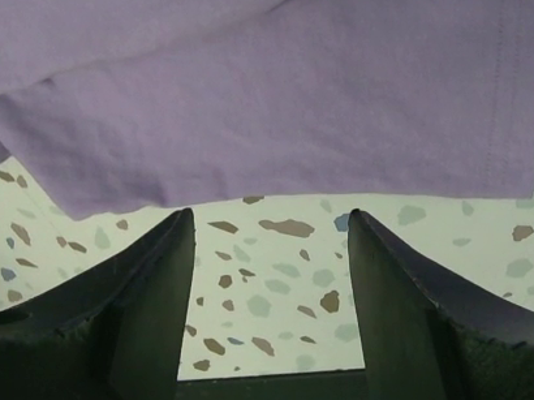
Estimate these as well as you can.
Question: Side of the purple cloth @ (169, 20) with respect to the end effector: left or right?
A: left
B: right
Answer: A

Question: Along the gripper's pointing direction, how far is the fingertip plane from the purple cloth?
A: 12 centimetres
B: 6 centimetres
Answer: A

